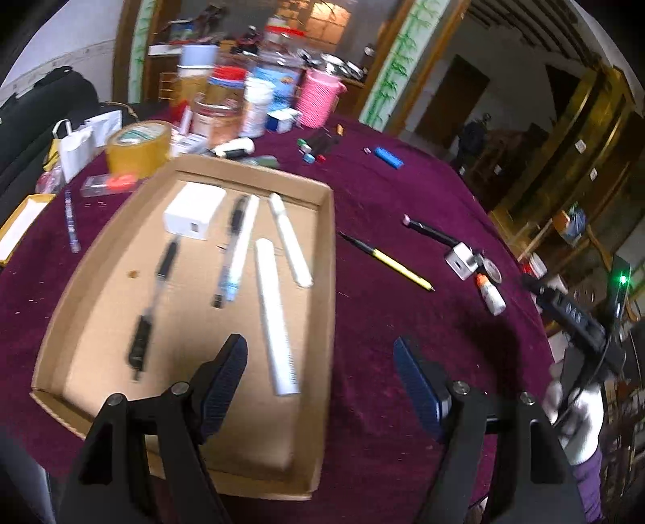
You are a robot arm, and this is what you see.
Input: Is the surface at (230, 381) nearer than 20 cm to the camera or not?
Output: Yep.
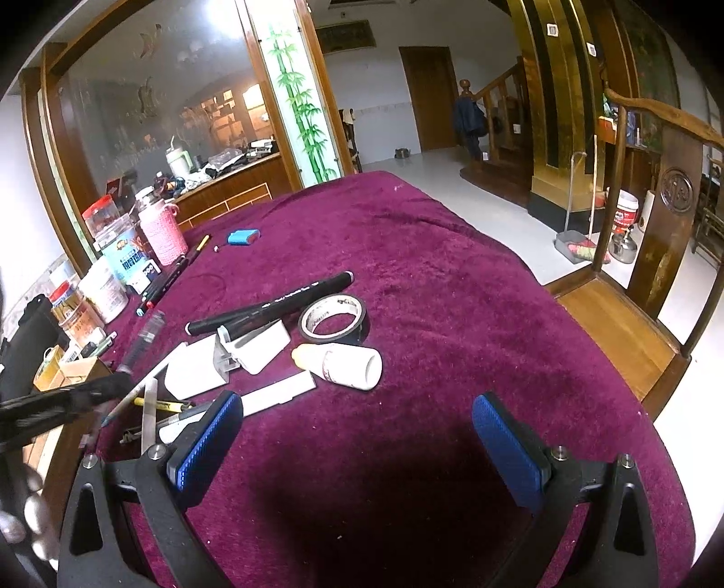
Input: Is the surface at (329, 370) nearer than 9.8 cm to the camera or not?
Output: Nope.
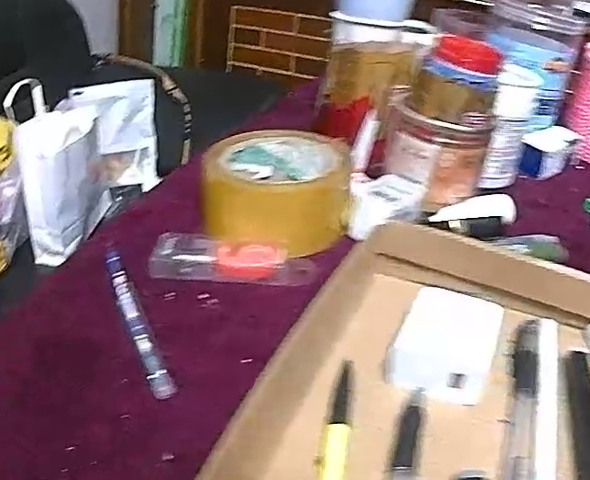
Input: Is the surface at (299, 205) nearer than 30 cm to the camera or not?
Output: Nope.
